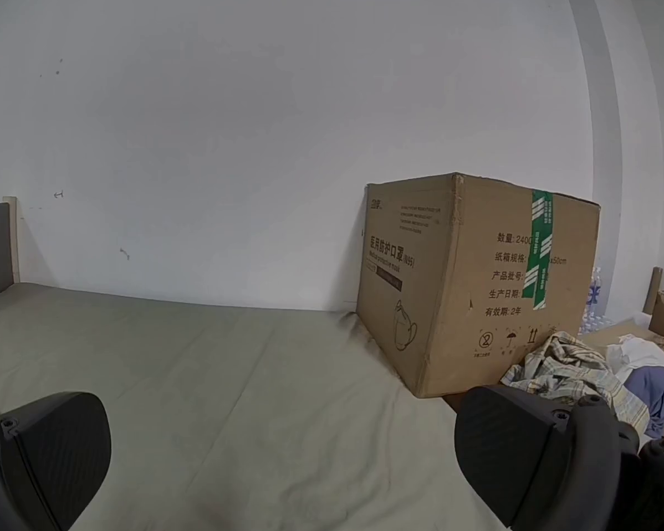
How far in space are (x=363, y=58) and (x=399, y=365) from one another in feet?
3.608

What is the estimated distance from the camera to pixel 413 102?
1.133 metres

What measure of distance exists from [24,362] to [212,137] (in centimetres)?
94.8

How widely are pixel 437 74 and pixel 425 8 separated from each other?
340 mm

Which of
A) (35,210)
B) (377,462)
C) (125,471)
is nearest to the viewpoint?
(125,471)

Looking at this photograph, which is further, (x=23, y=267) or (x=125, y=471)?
(x=23, y=267)

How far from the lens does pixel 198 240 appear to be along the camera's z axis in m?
1.091

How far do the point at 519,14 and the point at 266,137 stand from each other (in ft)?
5.028

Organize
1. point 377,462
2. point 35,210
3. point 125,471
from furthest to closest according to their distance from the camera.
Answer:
point 35,210, point 377,462, point 125,471

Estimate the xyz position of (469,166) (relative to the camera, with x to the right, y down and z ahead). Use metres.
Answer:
(0.597, -0.404, 1.233)

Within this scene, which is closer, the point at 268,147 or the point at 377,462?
the point at 377,462

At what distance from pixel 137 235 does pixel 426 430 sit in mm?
1133

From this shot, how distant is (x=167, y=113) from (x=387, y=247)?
930mm

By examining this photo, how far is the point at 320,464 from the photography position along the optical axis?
45.3 cm

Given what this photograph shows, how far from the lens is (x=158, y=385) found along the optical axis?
57.4cm

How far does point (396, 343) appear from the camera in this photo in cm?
84.8

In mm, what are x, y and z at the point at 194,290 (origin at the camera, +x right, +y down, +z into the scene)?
(-521, 105, 1127)

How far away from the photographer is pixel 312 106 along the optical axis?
1069 millimetres

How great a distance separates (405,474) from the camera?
0.443 metres

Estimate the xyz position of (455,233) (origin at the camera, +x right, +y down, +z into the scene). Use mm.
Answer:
(253, -61, 614)

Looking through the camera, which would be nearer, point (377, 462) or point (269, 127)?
point (377, 462)

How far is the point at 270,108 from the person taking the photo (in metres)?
1.042

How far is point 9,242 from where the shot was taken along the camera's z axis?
85.9cm
